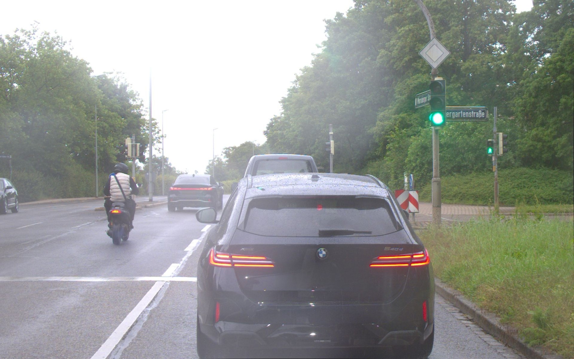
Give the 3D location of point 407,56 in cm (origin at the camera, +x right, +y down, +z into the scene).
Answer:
(696, -670, 5805)

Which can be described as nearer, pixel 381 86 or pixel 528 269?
pixel 528 269

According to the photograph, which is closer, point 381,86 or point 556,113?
point 556,113

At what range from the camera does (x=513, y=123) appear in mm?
49010

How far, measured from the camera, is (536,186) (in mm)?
45574

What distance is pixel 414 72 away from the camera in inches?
2283

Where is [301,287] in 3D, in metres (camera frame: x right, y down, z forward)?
(0.11, 0.78, 7.19)

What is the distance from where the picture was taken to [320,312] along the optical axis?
7.20 meters

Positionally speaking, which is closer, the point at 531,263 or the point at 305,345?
the point at 305,345

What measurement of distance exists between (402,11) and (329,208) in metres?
59.1

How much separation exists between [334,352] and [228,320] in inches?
30.5

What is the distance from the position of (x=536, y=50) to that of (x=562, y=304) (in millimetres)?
43136

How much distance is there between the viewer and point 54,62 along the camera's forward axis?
7719cm

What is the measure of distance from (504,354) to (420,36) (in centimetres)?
5074

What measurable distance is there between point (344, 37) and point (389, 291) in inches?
2425

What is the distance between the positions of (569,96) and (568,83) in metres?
1.00

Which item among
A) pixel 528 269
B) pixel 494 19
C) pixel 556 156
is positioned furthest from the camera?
pixel 494 19

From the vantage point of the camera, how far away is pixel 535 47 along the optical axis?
50553 millimetres

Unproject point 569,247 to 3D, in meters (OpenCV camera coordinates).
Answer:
(3.81, 0.95, 13.70)

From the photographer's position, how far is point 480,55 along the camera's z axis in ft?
184

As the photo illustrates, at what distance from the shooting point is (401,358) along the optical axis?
7135 millimetres

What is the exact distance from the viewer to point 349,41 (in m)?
65.0

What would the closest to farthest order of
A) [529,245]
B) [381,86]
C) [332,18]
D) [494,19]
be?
[529,245] → [494,19] → [381,86] → [332,18]
